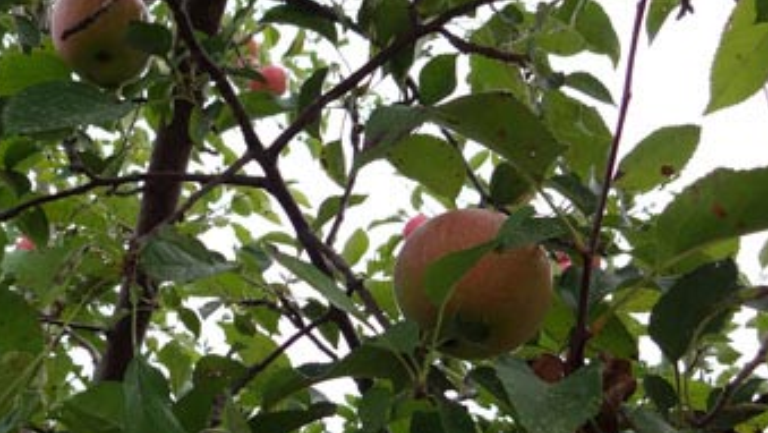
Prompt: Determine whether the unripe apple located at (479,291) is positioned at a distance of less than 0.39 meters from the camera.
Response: no

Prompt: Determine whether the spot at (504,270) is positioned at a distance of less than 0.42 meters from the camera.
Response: no

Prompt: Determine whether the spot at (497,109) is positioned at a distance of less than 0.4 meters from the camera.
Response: no

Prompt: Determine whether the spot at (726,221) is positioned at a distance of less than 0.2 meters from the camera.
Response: no

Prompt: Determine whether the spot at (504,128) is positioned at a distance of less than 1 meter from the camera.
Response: yes

